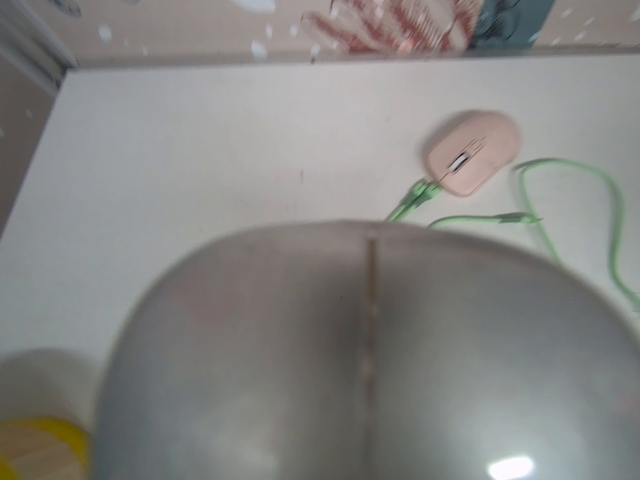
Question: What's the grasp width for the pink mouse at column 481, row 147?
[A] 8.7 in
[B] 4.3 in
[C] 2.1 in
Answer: C

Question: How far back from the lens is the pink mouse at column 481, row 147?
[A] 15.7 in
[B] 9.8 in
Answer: B

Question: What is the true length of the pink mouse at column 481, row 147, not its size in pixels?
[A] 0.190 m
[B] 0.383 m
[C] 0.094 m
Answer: C

